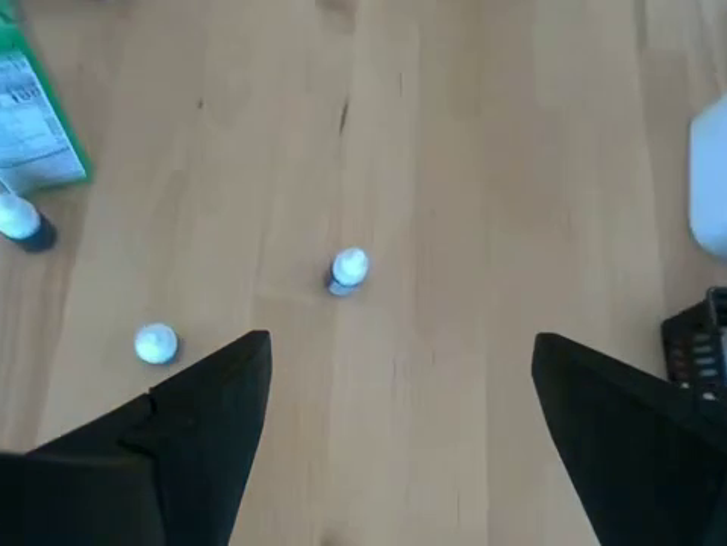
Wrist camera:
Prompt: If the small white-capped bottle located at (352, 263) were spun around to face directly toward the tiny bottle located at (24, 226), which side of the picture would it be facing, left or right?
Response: Left.

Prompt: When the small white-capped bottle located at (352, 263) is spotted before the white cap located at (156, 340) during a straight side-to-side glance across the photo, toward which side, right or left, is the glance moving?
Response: Left.

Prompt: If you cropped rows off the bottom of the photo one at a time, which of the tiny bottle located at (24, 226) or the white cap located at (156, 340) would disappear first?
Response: The white cap.

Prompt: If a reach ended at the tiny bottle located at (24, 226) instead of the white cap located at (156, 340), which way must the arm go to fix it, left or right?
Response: Right.

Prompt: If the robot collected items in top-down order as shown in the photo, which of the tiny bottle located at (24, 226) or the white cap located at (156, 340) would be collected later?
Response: The white cap.

